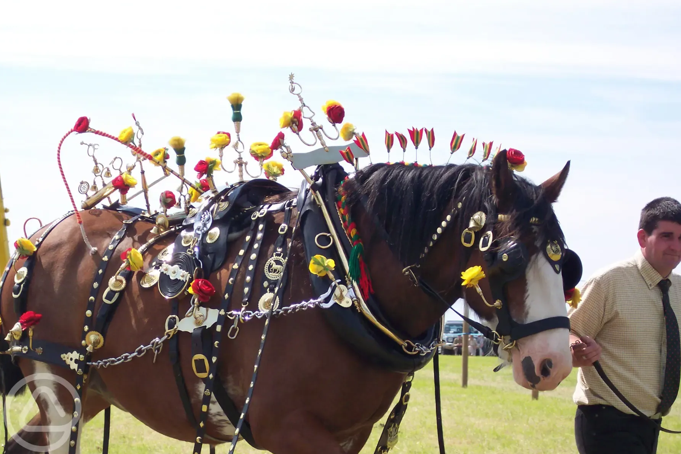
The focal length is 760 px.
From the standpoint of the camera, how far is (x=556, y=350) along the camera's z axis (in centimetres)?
259

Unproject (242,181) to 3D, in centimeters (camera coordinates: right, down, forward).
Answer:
(-47, -22, 362)

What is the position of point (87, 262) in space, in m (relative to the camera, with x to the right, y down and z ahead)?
(-1.26, 0.18, 3.78)

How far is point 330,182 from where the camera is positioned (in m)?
3.21

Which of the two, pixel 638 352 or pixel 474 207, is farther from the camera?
pixel 638 352

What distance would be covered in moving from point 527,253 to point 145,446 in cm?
480

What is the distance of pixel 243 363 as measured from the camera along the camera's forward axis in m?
3.06

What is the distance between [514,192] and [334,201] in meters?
0.77

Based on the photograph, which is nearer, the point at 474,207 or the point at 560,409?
the point at 474,207

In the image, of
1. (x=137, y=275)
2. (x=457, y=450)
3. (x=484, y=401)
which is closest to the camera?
(x=137, y=275)

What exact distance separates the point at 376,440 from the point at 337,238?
14.7 feet

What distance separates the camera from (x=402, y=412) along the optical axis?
335 centimetres

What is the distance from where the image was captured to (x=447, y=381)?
1306 centimetres

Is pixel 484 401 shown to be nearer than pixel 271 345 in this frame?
No

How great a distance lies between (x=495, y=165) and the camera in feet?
8.89

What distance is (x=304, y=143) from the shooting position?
3.36 meters

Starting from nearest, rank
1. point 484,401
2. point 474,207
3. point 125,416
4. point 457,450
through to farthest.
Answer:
1. point 474,207
2. point 457,450
3. point 125,416
4. point 484,401

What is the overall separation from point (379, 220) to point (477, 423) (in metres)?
5.70

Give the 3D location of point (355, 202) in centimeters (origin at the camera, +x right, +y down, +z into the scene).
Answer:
(6, -10, 314)

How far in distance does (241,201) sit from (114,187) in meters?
1.13

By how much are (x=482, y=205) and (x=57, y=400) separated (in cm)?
237

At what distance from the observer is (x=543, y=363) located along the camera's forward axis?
2597 mm

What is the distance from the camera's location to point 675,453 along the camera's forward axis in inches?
265
